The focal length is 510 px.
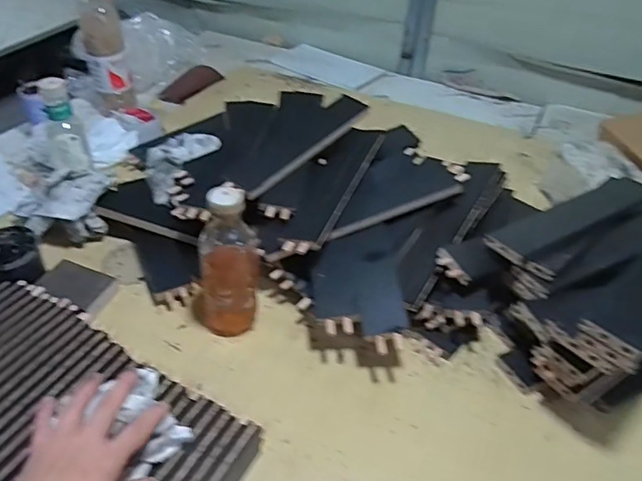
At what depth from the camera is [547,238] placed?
67.0 cm

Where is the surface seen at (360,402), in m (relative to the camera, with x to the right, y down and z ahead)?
(0.047, 0.195, 0.621)

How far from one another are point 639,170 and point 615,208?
0.214 metres

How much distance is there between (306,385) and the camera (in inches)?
24.89

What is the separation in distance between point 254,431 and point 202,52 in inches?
43.71

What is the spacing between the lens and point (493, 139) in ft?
3.866

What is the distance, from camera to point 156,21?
1266 mm

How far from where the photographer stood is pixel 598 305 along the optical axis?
598mm

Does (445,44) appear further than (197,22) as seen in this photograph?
No

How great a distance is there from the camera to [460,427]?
0.610 m

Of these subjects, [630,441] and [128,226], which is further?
[128,226]

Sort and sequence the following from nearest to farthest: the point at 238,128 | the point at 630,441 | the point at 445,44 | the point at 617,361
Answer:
the point at 617,361 → the point at 630,441 → the point at 238,128 → the point at 445,44

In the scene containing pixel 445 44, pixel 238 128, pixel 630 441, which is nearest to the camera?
pixel 630 441

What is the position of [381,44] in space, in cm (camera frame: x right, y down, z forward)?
(16.4, -54.1, 142.9)

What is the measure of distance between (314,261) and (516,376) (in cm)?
29.5

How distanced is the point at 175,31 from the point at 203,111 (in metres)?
0.289

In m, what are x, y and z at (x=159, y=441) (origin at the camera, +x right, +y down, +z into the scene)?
(-0.153, 0.191, 0.472)

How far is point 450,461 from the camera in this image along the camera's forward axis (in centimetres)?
57.8

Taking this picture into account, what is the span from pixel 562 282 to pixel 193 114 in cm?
85.1

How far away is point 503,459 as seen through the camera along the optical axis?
0.595m

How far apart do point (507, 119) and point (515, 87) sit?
112 millimetres

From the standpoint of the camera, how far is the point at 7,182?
0.956 metres

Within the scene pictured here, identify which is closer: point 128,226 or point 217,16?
point 128,226
